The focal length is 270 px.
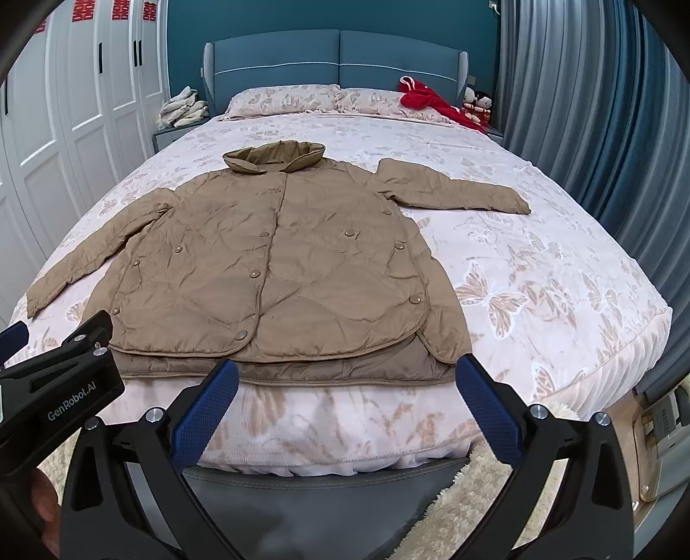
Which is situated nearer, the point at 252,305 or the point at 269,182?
the point at 252,305

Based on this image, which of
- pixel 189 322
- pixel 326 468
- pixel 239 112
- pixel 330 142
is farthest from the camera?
pixel 239 112

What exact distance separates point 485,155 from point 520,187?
326 mm

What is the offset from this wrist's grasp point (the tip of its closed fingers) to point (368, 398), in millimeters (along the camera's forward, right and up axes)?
(106, 21, -77)

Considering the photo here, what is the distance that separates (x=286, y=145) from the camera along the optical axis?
23.74 inches

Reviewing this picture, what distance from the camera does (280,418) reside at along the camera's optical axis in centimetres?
21.9

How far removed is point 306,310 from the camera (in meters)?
0.266

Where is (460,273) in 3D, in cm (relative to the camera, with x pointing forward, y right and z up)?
(36.4, 16.9, 0.9)

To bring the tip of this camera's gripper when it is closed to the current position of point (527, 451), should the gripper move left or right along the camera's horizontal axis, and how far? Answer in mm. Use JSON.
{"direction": "right", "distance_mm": 49}

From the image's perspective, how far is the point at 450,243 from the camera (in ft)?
1.372

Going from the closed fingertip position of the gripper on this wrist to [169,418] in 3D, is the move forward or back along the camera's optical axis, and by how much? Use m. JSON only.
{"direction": "back", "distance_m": 0.068}

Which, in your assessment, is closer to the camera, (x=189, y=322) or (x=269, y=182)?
(x=189, y=322)

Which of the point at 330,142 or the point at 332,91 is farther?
the point at 332,91

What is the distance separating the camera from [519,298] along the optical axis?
32.9cm

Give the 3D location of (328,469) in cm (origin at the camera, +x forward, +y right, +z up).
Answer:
(20.8, -1.6, -18.2)

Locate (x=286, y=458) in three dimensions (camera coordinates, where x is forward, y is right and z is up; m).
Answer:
(0.201, -0.054, -0.166)

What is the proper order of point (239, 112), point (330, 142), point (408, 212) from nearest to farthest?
point (408, 212) < point (330, 142) < point (239, 112)

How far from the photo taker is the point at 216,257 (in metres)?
0.325

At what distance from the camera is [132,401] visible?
200 millimetres

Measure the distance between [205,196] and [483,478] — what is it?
62.9 centimetres

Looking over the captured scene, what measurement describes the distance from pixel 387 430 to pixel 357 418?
0.100 ft

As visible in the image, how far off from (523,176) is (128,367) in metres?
1.191

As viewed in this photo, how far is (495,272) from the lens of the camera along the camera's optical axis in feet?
1.215

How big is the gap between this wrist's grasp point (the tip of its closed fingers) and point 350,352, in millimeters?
114

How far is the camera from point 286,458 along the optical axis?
7.92 inches

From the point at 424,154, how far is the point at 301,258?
700 millimetres

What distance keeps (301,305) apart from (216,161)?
0.675 meters
